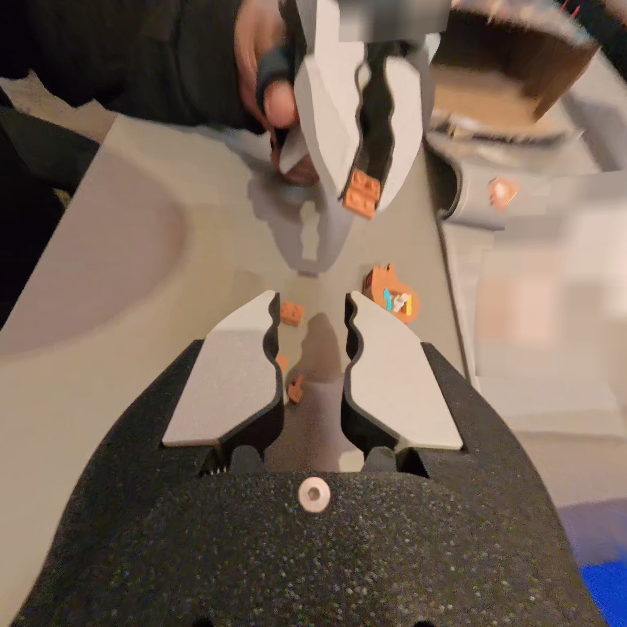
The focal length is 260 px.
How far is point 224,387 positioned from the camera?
0.08 meters

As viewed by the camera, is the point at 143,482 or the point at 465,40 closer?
the point at 143,482

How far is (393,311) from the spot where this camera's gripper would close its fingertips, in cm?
7.4

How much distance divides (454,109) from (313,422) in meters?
0.42

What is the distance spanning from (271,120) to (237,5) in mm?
123

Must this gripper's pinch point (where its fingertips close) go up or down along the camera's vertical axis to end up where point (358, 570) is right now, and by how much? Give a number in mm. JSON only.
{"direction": "down", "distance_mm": 50}

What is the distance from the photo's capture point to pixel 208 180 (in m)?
0.23

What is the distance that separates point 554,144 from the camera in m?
0.36

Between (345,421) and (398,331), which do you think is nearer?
(345,421)

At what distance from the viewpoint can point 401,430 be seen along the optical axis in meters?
0.07

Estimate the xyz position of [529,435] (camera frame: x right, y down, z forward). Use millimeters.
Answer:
(153, 86, 186)

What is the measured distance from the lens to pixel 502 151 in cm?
31.7

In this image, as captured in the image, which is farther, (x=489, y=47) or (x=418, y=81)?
(x=489, y=47)

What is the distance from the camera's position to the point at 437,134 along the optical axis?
30.8 cm

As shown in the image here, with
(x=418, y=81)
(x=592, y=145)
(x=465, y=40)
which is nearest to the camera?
(x=418, y=81)

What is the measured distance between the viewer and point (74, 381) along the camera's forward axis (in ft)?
0.49

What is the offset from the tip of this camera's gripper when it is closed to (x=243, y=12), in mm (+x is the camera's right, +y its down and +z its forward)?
(-45, -185, 26)

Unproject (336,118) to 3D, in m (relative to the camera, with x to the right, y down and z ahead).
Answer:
(0.010, -0.081, 0.110)

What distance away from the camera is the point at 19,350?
0.495 feet

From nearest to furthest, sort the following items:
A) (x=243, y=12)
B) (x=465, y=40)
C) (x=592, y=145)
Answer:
(x=243, y=12) → (x=592, y=145) → (x=465, y=40)

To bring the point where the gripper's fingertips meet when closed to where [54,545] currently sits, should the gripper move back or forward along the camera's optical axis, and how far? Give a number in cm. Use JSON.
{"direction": "back", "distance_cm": 9.7}

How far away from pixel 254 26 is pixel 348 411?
0.749ft

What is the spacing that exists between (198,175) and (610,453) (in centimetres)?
38.7

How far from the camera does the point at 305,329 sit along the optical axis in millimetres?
188

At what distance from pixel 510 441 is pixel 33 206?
329mm

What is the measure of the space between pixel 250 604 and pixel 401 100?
7.37 inches

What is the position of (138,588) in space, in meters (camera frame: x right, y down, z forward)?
(-0.026, 0.041, 0.039)
